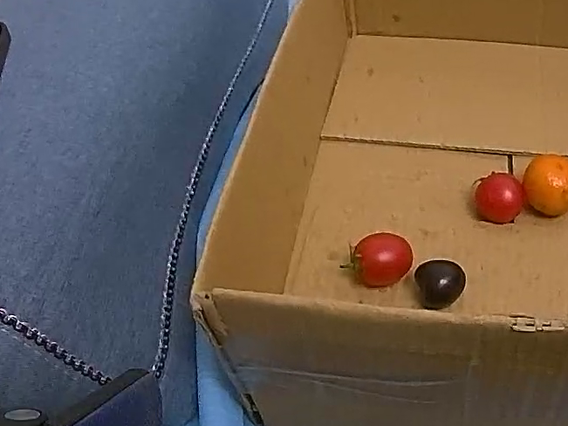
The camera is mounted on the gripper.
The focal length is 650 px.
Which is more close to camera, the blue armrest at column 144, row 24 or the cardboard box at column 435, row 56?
blue armrest

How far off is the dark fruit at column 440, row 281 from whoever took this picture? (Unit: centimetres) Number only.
35.8

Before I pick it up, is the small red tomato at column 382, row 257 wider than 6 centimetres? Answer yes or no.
No.

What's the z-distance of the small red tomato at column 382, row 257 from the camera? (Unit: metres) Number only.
0.367

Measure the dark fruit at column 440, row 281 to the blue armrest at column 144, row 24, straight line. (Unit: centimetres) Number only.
25.7

